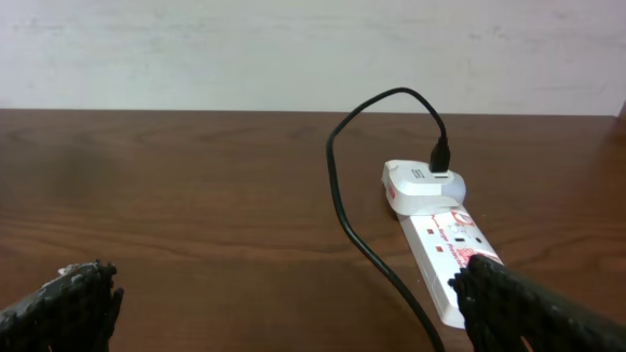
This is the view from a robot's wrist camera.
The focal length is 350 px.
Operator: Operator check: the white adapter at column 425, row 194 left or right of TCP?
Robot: Looks like right.
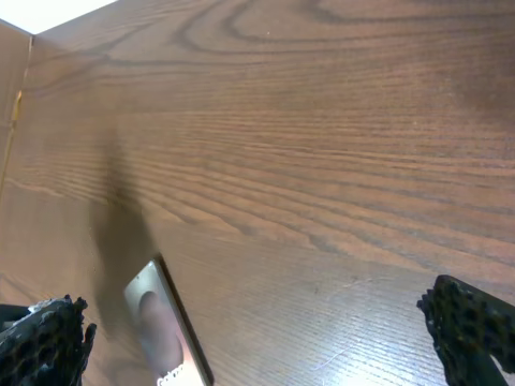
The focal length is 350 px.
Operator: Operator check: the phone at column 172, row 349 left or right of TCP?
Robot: Looks like left.
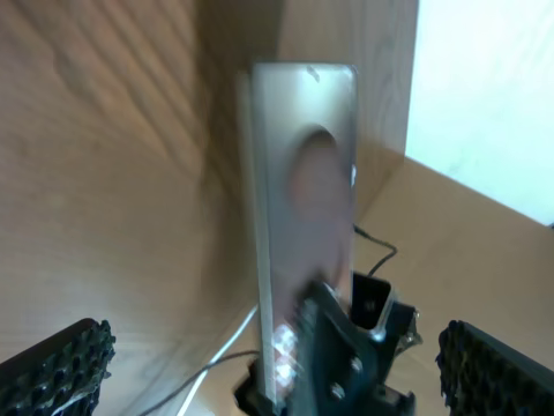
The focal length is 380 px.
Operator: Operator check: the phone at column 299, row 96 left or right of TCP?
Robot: Looks like right.
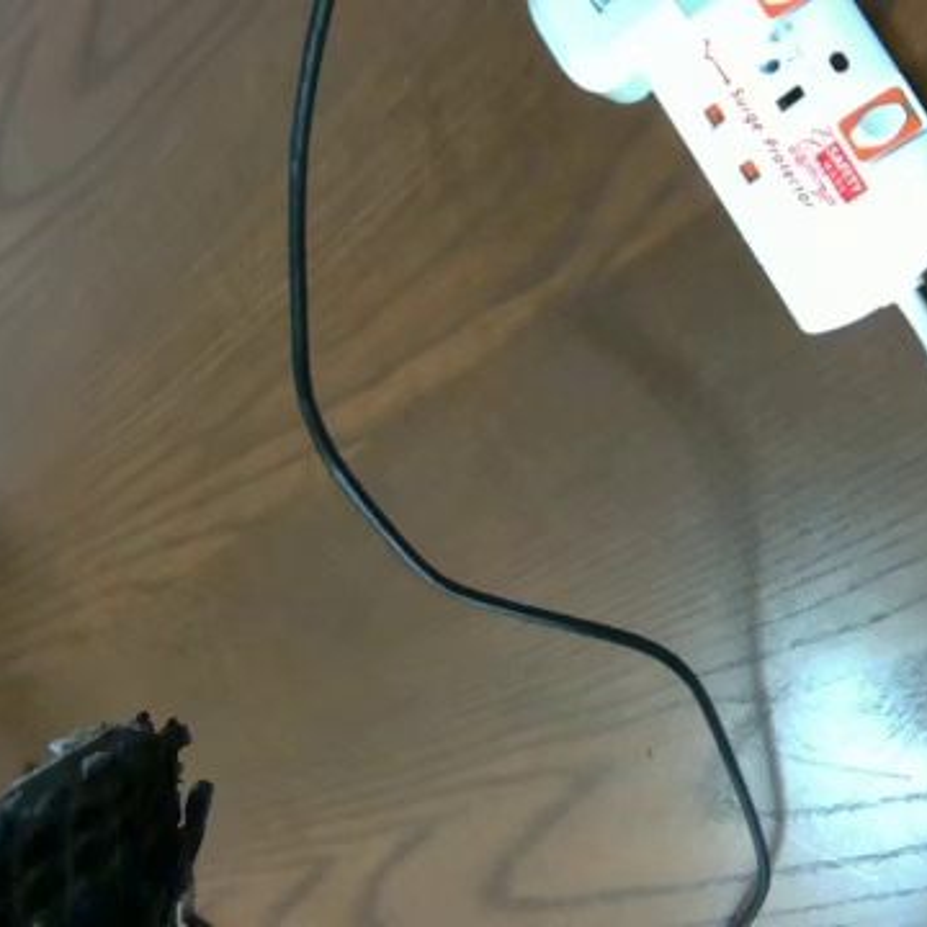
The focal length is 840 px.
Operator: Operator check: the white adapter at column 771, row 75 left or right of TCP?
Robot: Looks like right.
